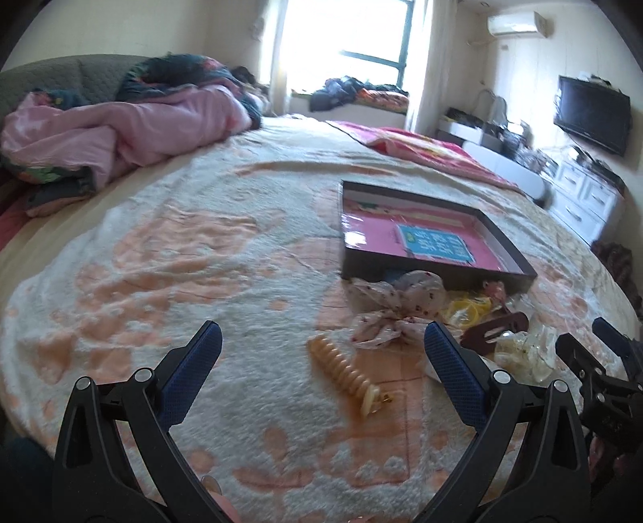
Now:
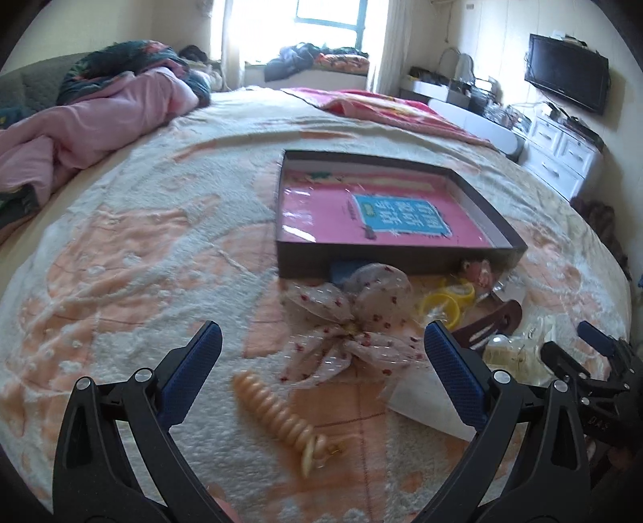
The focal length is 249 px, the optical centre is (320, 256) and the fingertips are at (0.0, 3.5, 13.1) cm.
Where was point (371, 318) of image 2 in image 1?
[414, 307]
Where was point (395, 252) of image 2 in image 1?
[432, 266]
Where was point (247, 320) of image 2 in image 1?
[318, 303]
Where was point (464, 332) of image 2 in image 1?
[480, 328]
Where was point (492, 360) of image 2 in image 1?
[504, 350]
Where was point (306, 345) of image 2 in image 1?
[369, 319]
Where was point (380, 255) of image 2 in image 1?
[421, 267]
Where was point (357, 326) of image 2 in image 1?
[403, 314]
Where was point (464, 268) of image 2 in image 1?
[483, 286]
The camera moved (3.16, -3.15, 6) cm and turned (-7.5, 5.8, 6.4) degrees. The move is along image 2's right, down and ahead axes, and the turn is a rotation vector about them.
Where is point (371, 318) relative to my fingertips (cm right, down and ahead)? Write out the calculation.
In image 1: (414, 307)
Lens distortion: small
Corrected for the turn = (414, 307) rotated by (7.5, -5.8, -6.4) degrees = (388, 264)
Parallax in y = 264 − 318 = -54 px
Pixels from centre = 264 − 256 = 8 px
Depth = (focal length × move down − pixels from centre × move ahead) / parallax = (249 × (-3.15) − 8 × 6) / (-54) = (-784.35 − 48) / (-54) = -832.35 / (-54) = 15.4 cm
Right of the camera ≈ 3.2 cm
Down from the camera ≈ 4.0 cm
Offset = (right, down, depth) − fingertips = (3.2, 4.0, 15.4) − (0.0, 3.5, 13.1) = (3.2, 0.5, 2.3) cm
Between the fingers? no
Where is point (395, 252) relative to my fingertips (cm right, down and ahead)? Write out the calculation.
In image 1: (432, 266)
Lens distortion: small
Corrected for the turn = (432, 266) rotated by (7.5, -5.8, -6.4) degrees = (402, 223)
Parallax in y = 223 − 252 = -29 px
Pixels from centre = 223 − 256 = -33 px
Depth = (focal length × move down − pixels from centre × move ahead) / parallax = (249 × (-3.15) − (-33) × 6) / (-29) = (-784.35 − (-198)) / (-29) = -586.35 / (-29) = 20.2 cm
Right of the camera ≈ 6.3 cm
Down from the camera ≈ -0.4 cm
Offset = (right, down, depth) − fingertips = (6.3, -0.4, 20.2) − (0.0, 3.5, 13.1) = (6.3, -3.9, 7.1) cm
Between the fingers? no
